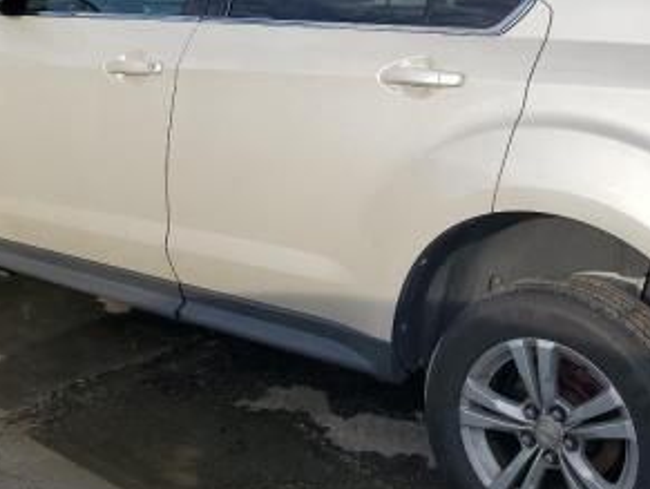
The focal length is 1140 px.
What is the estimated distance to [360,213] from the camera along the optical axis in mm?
3020

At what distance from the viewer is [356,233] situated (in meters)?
3.05

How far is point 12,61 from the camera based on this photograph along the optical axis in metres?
3.89

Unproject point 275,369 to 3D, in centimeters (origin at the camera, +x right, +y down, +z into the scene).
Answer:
(-17, 44, 401)

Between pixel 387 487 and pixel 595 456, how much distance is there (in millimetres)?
685

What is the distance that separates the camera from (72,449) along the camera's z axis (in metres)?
3.47

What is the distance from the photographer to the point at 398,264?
298 cm

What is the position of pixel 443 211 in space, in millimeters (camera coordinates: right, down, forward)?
(296, -84, 2825)

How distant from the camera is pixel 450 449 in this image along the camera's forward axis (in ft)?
9.64

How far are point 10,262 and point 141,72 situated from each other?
1031 millimetres

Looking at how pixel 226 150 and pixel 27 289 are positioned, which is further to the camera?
pixel 27 289

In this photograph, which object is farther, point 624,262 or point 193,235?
point 193,235

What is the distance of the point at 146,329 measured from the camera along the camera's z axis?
14.3 feet

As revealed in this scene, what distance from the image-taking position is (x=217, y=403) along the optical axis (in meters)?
3.76

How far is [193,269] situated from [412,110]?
0.98 metres

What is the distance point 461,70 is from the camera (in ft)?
9.20

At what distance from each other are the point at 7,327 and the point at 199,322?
1.12 meters

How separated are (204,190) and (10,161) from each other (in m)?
0.92

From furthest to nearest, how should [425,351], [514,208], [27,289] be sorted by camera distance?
[27,289], [425,351], [514,208]

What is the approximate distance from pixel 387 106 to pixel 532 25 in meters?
0.43

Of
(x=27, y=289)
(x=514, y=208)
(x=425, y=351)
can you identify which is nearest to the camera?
(x=514, y=208)

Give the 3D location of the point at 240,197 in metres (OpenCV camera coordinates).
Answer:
(-0.24, -0.14, 3.30)

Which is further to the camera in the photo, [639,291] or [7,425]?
[7,425]
